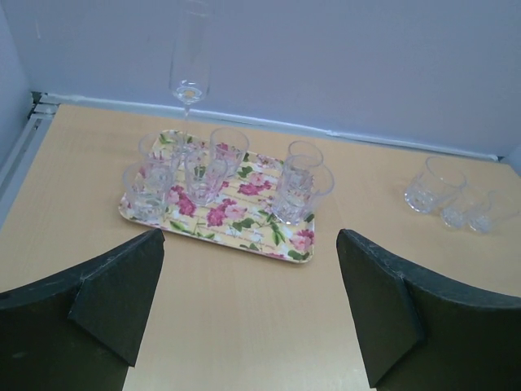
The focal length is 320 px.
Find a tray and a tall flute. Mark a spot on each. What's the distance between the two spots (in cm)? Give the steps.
Tray: at (244, 231), depth ≈ 49.3 cm
Tall flute: at (191, 61), depth ≈ 43.4 cm
Offset across the image ≈ 24.8 cm
Depth offset = 49.3 - 43.4 = 5.9 cm
Straight-line distance = √(offset across the image² + depth offset²) = √(24.8² + 5.9²) = 25.5 cm
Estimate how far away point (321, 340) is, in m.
0.417
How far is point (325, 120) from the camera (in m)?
0.729
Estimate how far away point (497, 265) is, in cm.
59.9
